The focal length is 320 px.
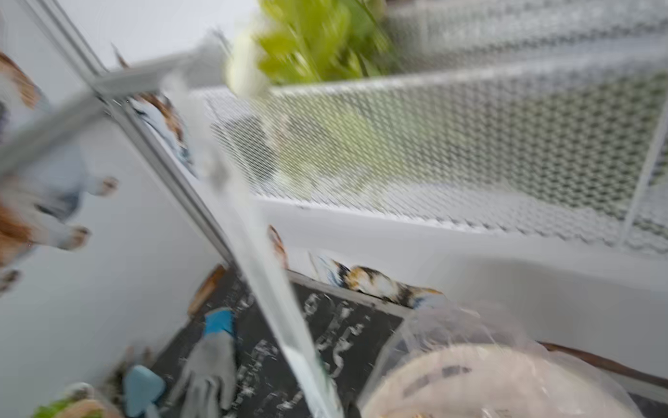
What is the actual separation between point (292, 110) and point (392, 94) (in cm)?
7.4

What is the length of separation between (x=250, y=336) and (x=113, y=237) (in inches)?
12.37

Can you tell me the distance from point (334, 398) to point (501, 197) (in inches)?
6.39

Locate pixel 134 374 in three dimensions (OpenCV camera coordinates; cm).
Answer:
(-39.0, 30.4, 62.1)

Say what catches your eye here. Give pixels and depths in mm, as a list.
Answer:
- blue trowel (145, 400): 578 mm
- grey glove (207, 370): 575 mm

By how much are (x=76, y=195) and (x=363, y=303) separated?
0.537 metres

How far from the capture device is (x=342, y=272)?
0.625 meters

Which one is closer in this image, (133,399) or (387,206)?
(387,206)

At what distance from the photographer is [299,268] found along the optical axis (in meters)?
0.710

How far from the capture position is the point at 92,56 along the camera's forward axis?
0.560m

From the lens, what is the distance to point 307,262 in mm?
680

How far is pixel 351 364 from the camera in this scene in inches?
20.46

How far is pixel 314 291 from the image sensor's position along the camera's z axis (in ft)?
2.164

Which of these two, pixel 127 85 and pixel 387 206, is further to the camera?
pixel 127 85

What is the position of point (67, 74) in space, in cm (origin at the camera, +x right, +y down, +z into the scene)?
(-43.5, -20.1, 56.1)

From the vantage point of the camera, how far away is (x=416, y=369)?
9.54 inches

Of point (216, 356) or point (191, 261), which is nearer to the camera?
point (216, 356)

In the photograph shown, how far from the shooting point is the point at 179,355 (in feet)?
2.132
